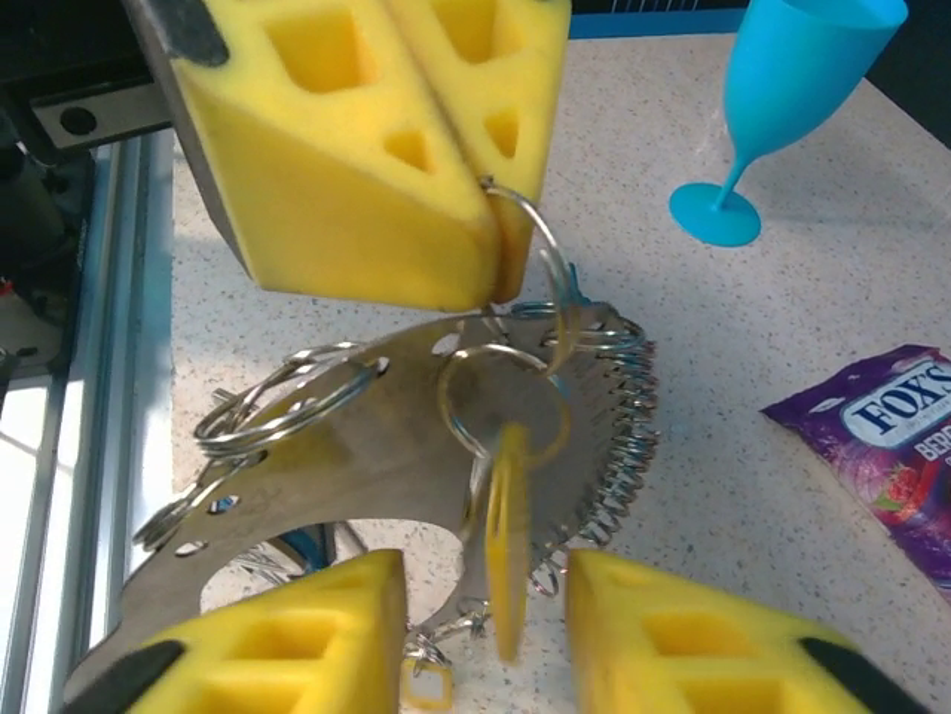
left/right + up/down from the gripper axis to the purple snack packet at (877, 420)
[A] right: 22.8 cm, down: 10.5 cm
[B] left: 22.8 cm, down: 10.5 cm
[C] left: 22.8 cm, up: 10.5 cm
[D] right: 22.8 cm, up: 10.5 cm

[A] right: 22.8 cm, down: 10.5 cm

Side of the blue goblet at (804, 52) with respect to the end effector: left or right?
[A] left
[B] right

[B] right

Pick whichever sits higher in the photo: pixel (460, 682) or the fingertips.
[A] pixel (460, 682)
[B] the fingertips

[B] the fingertips

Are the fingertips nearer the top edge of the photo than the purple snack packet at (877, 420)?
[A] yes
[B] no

[B] no

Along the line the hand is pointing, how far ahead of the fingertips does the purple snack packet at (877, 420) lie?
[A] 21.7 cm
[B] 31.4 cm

[A] 21.7 cm

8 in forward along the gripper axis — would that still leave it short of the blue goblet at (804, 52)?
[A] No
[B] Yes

[B] Yes

